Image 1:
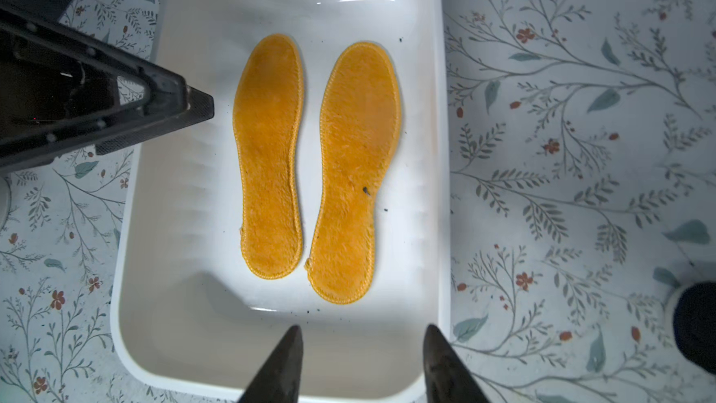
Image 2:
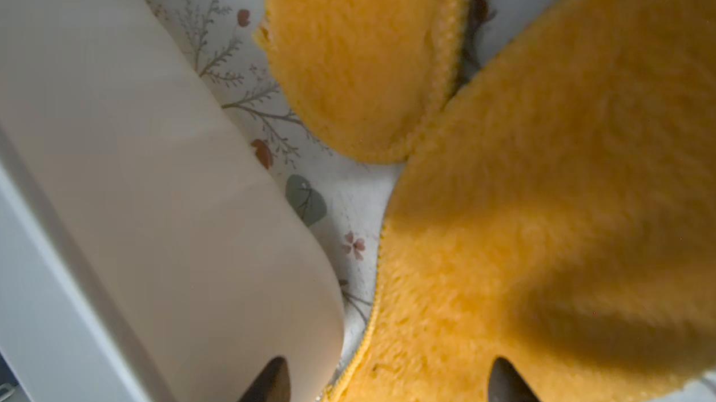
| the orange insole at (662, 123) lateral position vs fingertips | Right by 4.9 cm. |
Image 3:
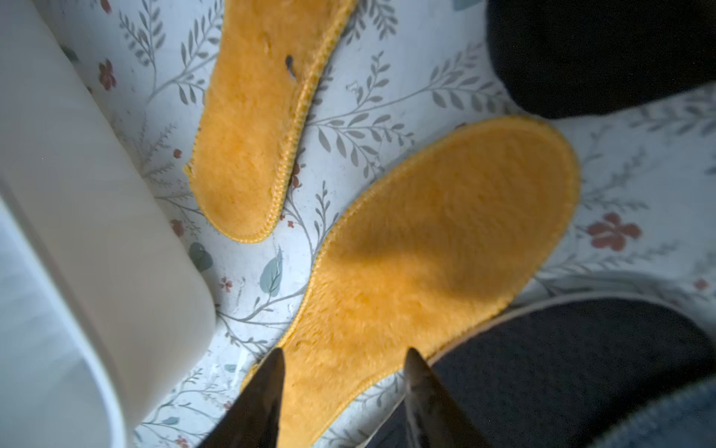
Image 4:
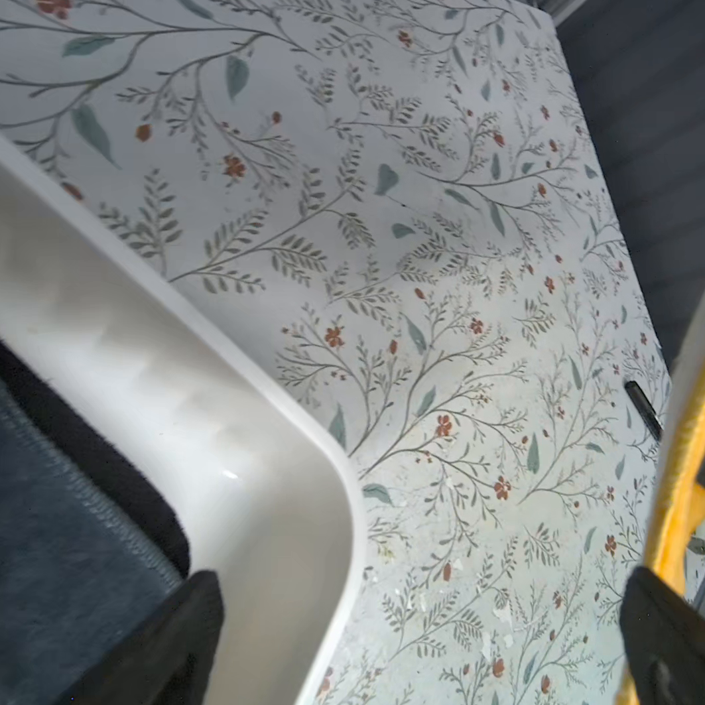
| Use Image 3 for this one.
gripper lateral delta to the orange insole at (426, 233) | Right by 3.4 cm. |
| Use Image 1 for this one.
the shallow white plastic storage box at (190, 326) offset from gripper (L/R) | Left by 14.7 cm. |
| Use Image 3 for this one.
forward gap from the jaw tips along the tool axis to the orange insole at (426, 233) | 3.4 cm. |
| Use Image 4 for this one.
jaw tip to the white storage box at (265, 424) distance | 12.1 cm. |
